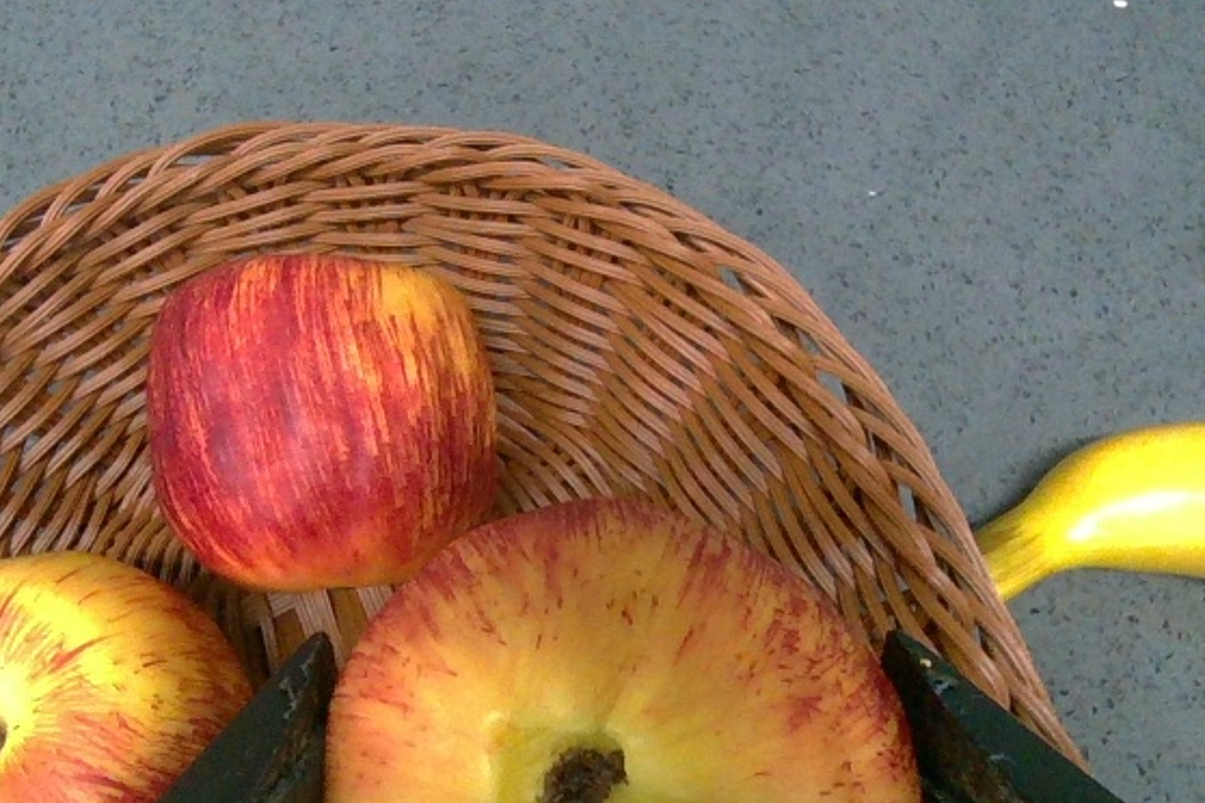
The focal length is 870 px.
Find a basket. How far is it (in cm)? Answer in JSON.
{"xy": [670, 372], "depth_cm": 19.9}
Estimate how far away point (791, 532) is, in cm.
18.3
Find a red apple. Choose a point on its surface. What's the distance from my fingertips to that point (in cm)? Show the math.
Where the fingertips would meet: pixel (589, 647), depth ≈ 10.2 cm
Red apple: pixel (320, 400), depth ≈ 15.1 cm
Ahead = object depth - fingertip depth = 15.1 - 10.2 = 4.9 cm
Right of the fingertips ≈ -4.3 cm
Down from the fingertips ≈ -3.3 cm
Total distance = √(ahead² + right² + down²) = √(4.9² + (-4.3)² + (-3.3)²) = 7.3 cm
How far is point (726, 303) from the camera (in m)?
0.18
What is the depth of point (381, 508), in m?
0.15
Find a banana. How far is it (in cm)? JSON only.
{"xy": [1121, 506], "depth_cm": 20.6}
